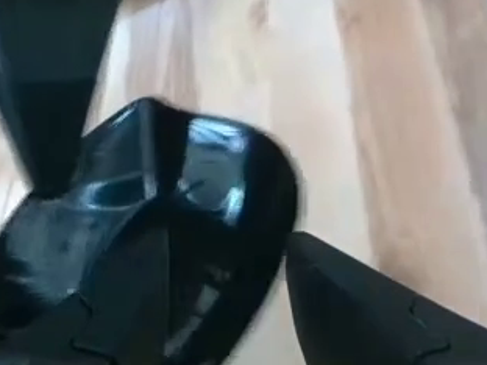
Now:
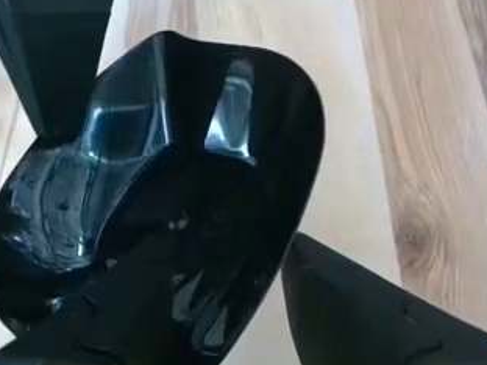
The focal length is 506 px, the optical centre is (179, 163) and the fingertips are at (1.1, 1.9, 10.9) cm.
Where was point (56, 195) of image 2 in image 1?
[55, 241]
